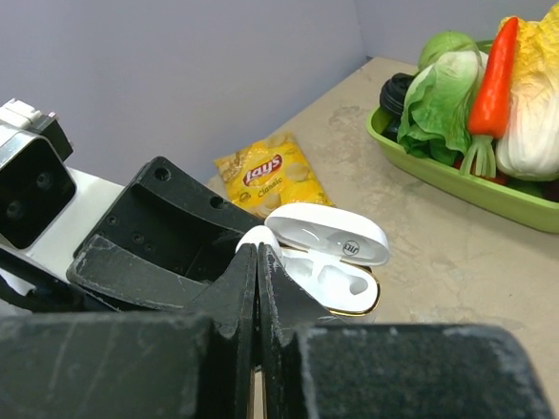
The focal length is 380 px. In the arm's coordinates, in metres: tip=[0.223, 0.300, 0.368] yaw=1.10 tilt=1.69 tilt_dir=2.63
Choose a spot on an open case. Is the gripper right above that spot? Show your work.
Open case: pixel (335, 275)
Going straight down, the gripper lands: below the picture
Gap right in the picture ≈ 0.026 m
Gap up in the picture ≈ -0.004 m
Picture right, in the arm's axes = (cos(yaw), sin(yaw)) = (cos(1.10), sin(1.10)) = (0.454, 0.891)
Picture up, in the arm's axes = (-sin(yaw), cos(yaw)) = (-0.891, 0.454)
Move = gap right × picture right + gap up × picture up = 0.026 × (0.454, 0.891) + (-0.004) × (-0.891, 0.454) = (0.015, 0.021) m
Target = tip + move = (0.223, 0.300) + (0.015, 0.021) = (0.238, 0.321) m
Length of the move = √(0.015² + 0.021²) = 0.026 m
Lined up (within 0.02 m)? 0.026 ≥ 0.02, so no
